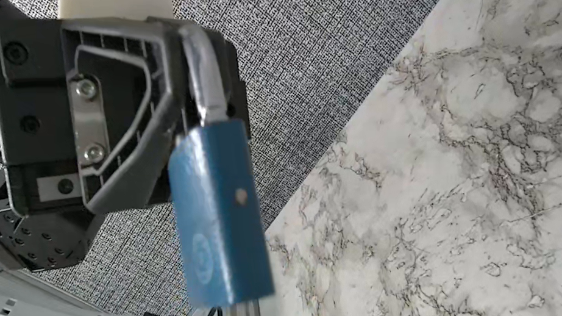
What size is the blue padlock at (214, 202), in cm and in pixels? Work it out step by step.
True span ≈ 3.4 cm
Opposite edges: (200, 126), (233, 304)
Span in the image = √((233 − 200)² + (304 − 126)²) = 181 px
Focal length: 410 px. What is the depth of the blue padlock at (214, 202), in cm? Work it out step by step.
Depth = focal length × true span / span in the image = 410 × 3.4 / 181 = 7.7 cm
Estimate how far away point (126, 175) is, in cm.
12.9
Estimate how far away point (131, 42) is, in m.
0.12
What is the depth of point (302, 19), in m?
0.63
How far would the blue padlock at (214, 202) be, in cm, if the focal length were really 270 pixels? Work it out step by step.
Depth = focal length × true span / span in the image = 270 × 3.4 / 181 = 5.1 cm
